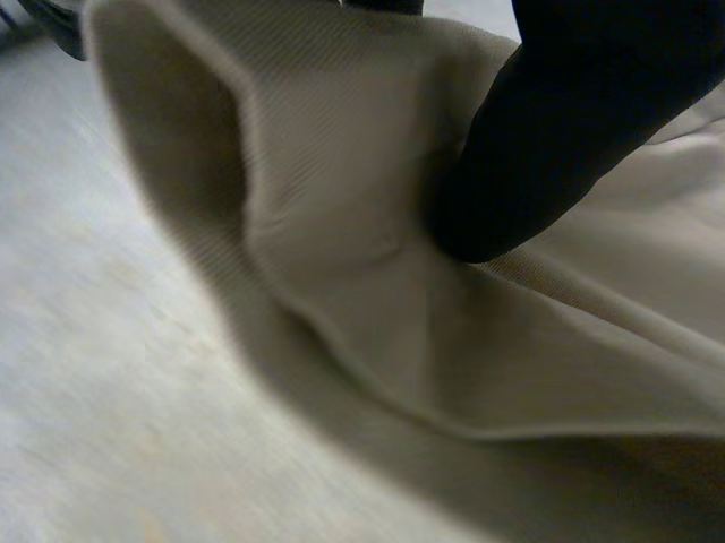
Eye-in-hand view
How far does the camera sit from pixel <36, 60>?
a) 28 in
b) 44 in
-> b
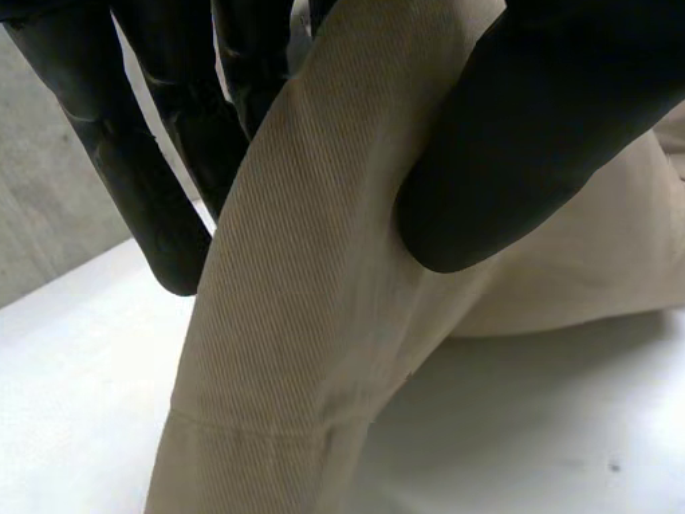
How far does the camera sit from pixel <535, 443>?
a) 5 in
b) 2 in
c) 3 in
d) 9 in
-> d
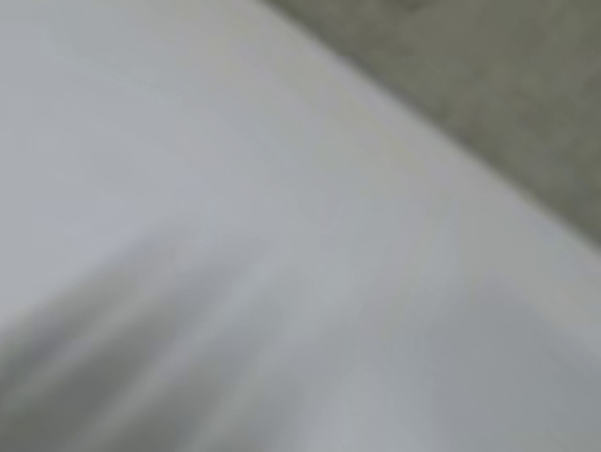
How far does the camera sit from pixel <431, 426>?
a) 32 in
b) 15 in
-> b
